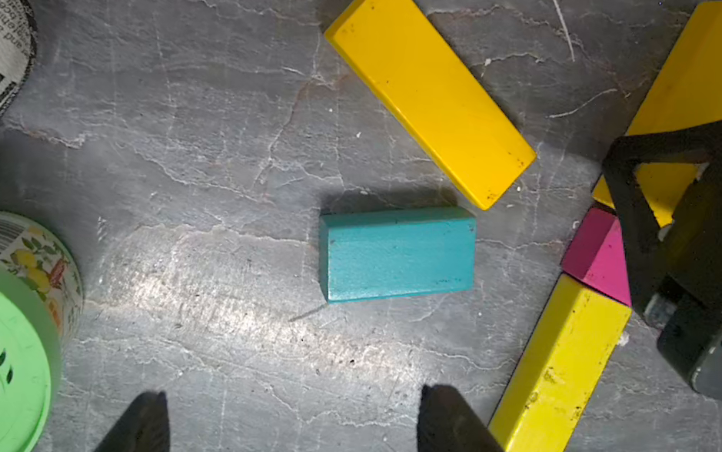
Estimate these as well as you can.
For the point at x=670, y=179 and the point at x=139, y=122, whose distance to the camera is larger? point at x=670, y=179
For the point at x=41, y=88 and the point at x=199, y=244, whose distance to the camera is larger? point at x=199, y=244
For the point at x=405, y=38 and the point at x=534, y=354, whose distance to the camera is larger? point at x=534, y=354
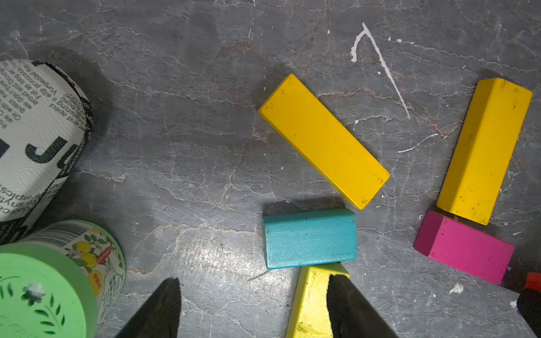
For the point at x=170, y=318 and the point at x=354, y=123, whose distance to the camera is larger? point at x=354, y=123
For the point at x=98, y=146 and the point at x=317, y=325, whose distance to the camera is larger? point at x=317, y=325
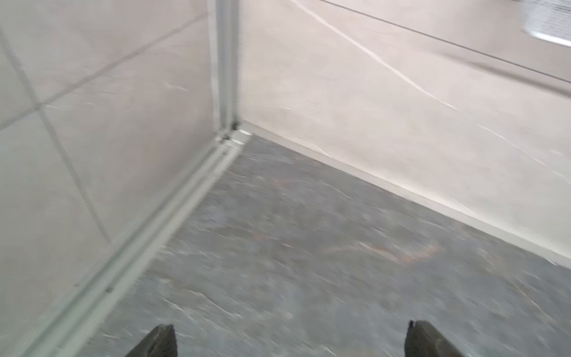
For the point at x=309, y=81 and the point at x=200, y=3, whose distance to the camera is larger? point at x=309, y=81
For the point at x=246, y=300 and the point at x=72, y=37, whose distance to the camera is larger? point at x=246, y=300
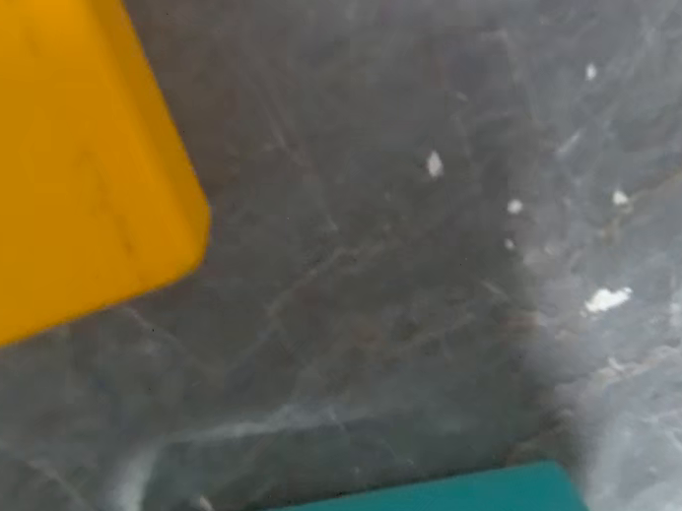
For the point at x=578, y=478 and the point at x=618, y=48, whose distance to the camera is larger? point at x=578, y=478
